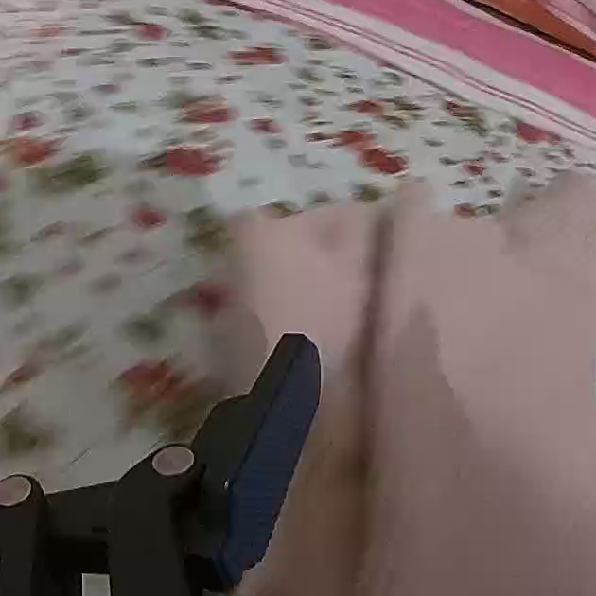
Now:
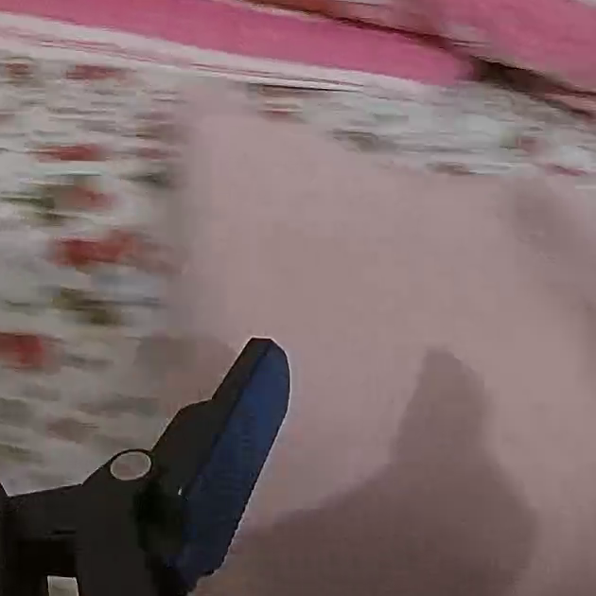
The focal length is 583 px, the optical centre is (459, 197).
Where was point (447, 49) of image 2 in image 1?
out of view
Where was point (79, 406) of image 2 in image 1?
out of view
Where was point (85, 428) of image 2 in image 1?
out of view
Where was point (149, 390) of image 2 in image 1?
out of view
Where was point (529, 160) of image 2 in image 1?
out of view
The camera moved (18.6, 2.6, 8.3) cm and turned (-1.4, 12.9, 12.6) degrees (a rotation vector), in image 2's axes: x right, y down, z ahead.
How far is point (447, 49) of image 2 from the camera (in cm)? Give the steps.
Same point in image 1: out of view, so can't triangulate
Depth by eye ≈ 51.1 cm
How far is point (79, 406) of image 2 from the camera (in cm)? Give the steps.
Same point in image 1: out of view, so can't triangulate
Depth by eye ≈ 15.5 cm
